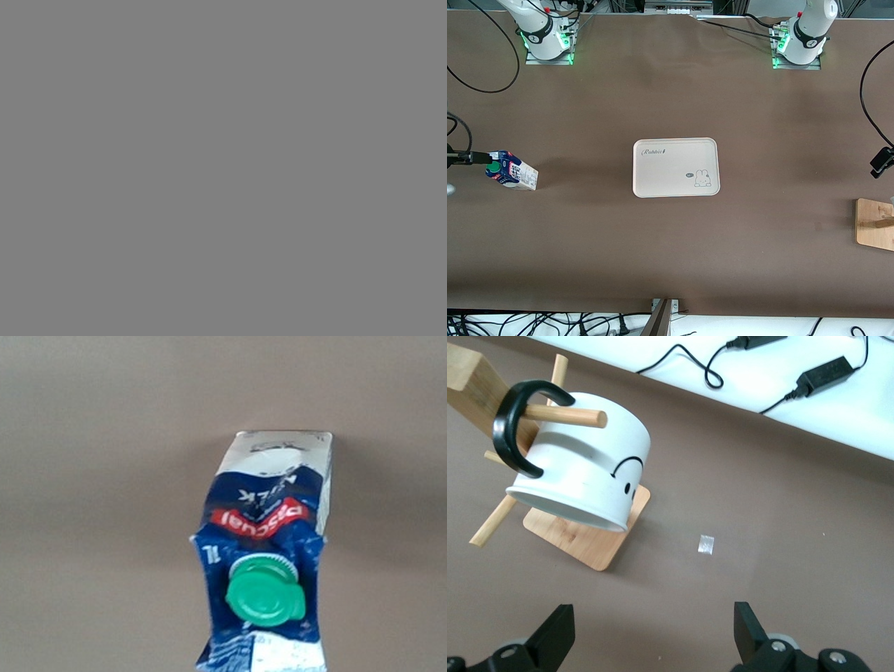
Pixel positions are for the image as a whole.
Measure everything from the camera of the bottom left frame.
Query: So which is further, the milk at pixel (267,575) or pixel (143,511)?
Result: pixel (143,511)
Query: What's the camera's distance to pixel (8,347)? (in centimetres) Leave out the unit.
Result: 39.2
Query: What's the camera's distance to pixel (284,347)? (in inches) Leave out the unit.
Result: 13.8
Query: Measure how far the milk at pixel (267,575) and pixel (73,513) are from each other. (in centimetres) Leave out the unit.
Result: 27.8
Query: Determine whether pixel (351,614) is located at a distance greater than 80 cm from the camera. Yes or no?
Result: No.
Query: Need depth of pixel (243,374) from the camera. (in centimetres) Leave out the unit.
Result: 36.4
